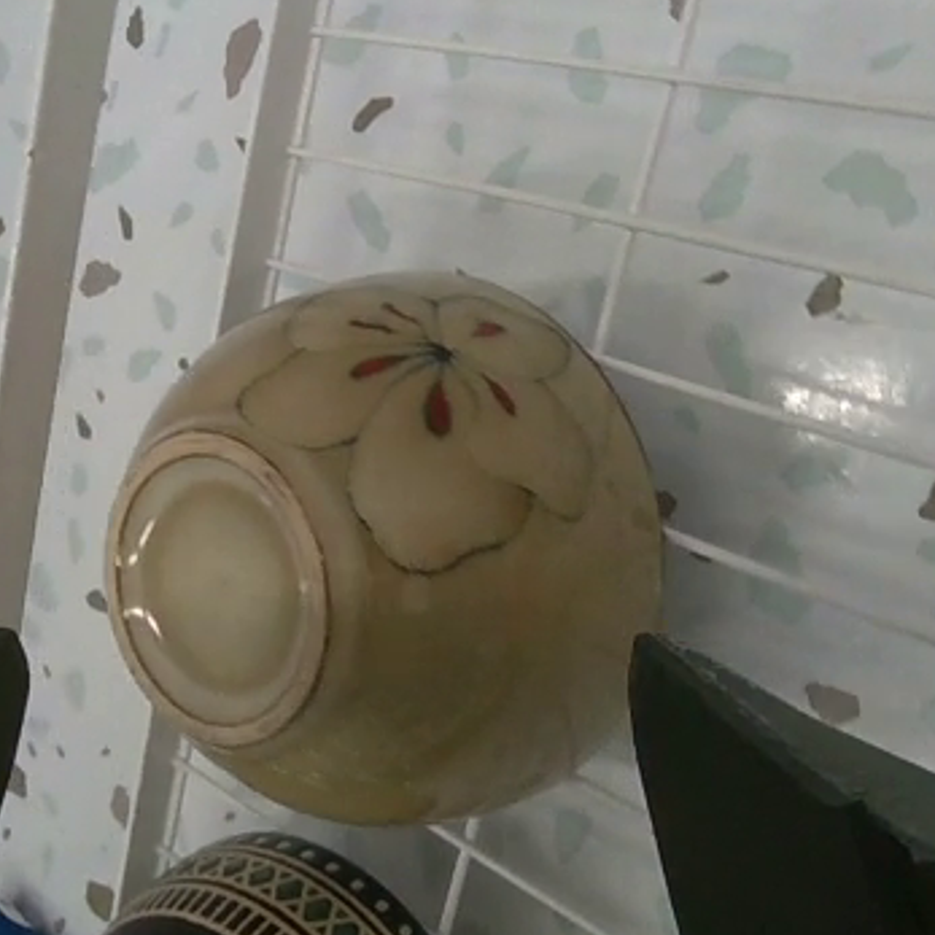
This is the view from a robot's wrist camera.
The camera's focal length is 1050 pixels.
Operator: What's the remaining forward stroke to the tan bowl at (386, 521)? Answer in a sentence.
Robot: In the pointing direction, the distance still to close between the jaws and the tan bowl at (386, 521) is 22 millimeters.
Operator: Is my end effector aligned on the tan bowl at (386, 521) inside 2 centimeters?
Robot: yep
